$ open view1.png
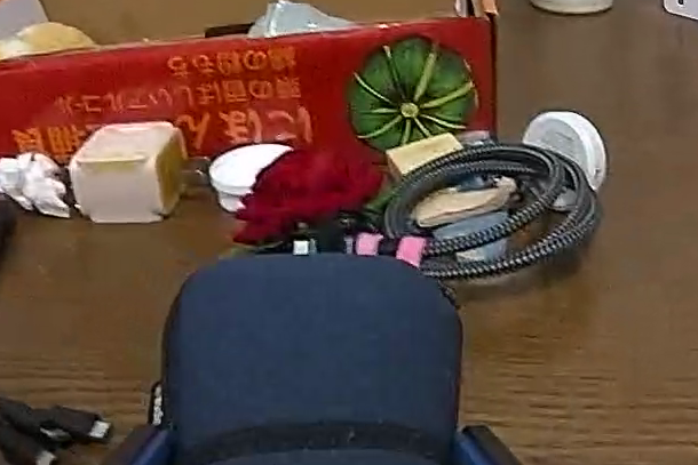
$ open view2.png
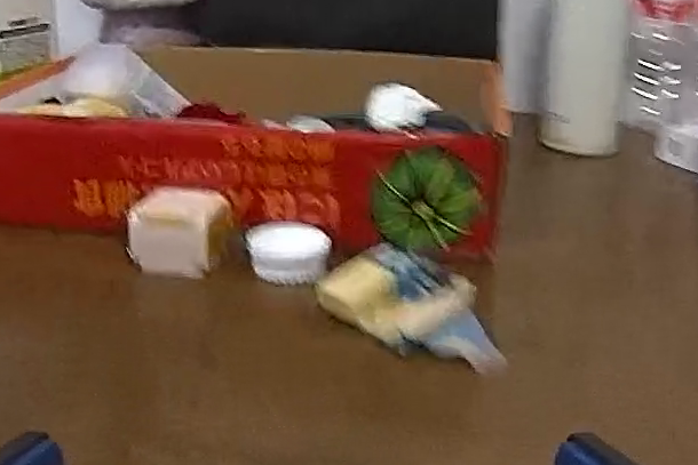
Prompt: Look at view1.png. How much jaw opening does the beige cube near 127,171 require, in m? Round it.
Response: 0.05 m.

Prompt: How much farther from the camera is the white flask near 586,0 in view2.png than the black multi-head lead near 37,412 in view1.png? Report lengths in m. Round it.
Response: 0.35 m.

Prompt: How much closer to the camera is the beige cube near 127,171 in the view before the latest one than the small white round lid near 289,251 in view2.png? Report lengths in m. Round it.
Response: 0.06 m.

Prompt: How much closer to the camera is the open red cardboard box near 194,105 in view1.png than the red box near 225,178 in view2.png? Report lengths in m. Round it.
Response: 0.07 m.

